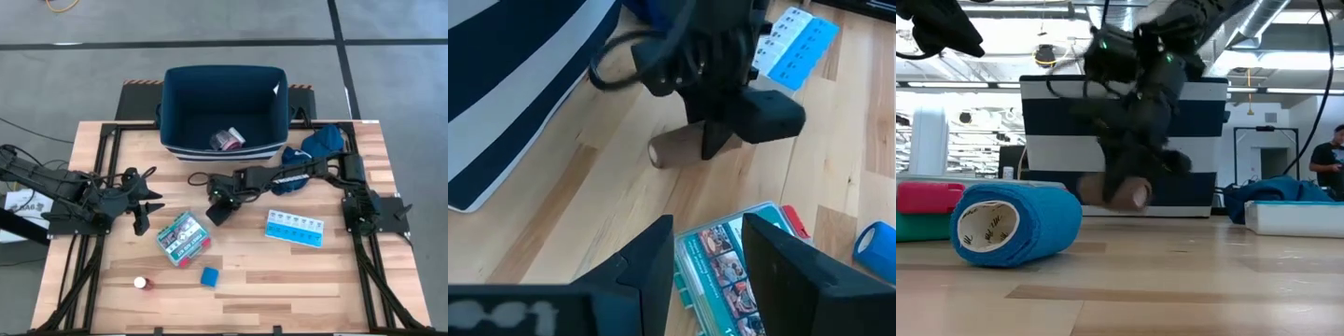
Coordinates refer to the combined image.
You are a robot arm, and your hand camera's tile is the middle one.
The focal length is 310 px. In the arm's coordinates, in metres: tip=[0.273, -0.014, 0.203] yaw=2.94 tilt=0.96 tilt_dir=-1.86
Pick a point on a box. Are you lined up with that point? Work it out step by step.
Box: at (733, 276)
Going straight down, the gripper lands at: (667, 325)
Error right in the picture: about 0.052 m
Error up in the picture: about 0.032 m
Picture right, in the arm's axes = (cos(yaw), sin(yaw)) = (cos(2.94), sin(2.94)) = (-0.980, 0.200)
Picture up, in the arm's axes = (-sin(yaw), cos(yaw)) = (-0.200, -0.980)
Move = error right * picture right + error up * picture up = 0.052 * (-0.980, 0.200) + 0.032 * (-0.200, -0.980) = (-0.057, -0.021) m
Goal = tip + move = (0.273, -0.014) + (-0.057, -0.021) = (0.216, -0.035) m
Length of the move = sqrt((-0.057)^2 + (-0.021)^2) = 0.061 m
Lined up (within 0.02 m)? 0.061 >= 0.02, so no
